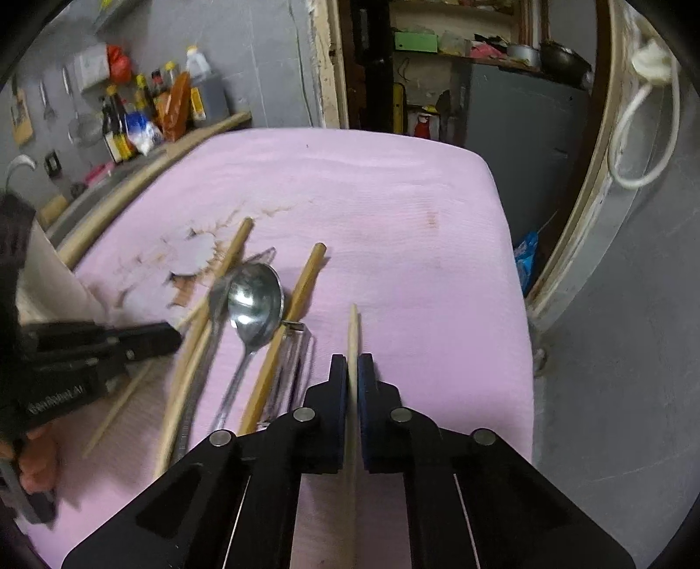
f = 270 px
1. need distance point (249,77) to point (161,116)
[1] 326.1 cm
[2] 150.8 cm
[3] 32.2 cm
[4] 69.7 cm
[3]
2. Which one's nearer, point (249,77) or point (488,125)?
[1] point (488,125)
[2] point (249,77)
[2]
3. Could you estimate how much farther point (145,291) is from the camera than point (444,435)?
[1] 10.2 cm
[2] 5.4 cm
[1]
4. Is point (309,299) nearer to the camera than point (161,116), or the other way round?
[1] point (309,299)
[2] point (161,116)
[1]
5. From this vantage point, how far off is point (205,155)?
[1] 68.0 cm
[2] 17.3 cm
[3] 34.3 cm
[3]
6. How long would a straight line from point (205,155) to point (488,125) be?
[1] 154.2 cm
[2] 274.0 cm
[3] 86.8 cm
[3]
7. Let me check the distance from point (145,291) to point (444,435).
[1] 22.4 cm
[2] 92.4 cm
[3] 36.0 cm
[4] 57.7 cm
[1]
